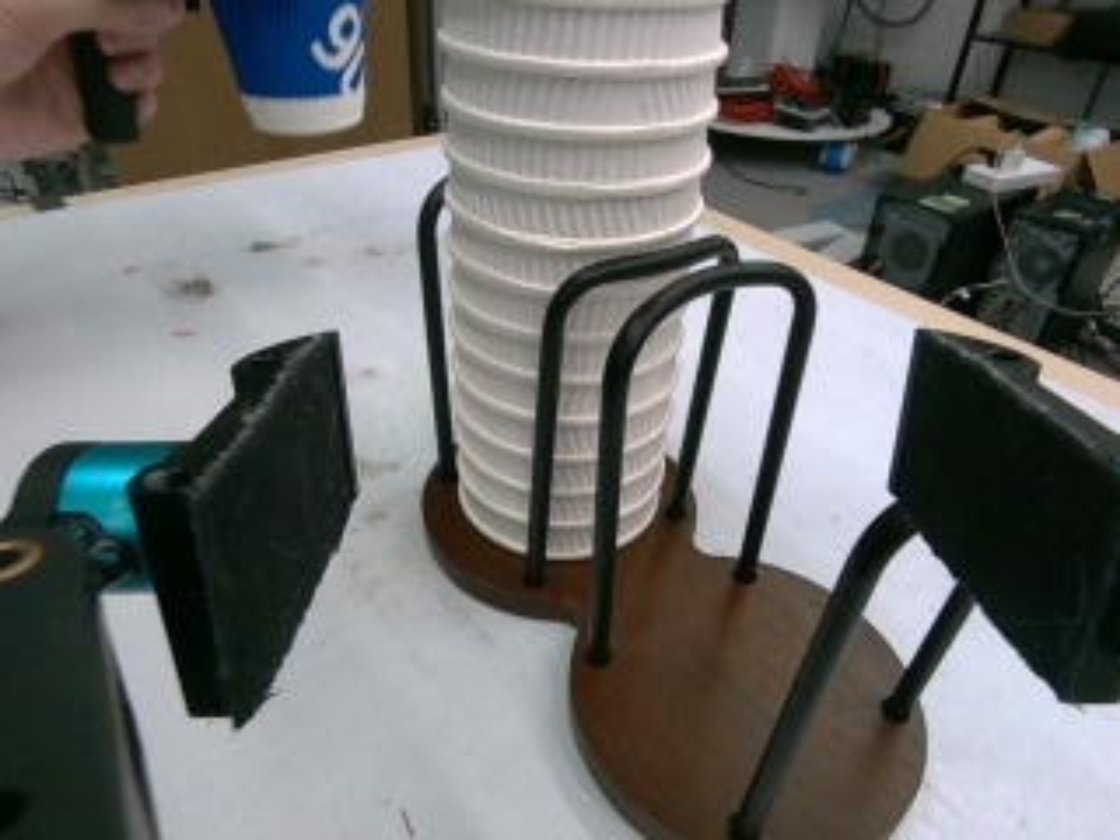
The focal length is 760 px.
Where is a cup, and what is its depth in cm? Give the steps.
Location: (292, 40)
Edges: (236, 68), (362, 68)
Size in the image = 362 - 236 = 126 px
Physical size ~ 5.7 cm
Distance from the camera = focal length * physical size / size in the image = 760 * 5.7 / 126 = 34.4 cm
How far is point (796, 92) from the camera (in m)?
2.922
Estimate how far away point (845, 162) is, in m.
2.901
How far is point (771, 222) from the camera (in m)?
2.409
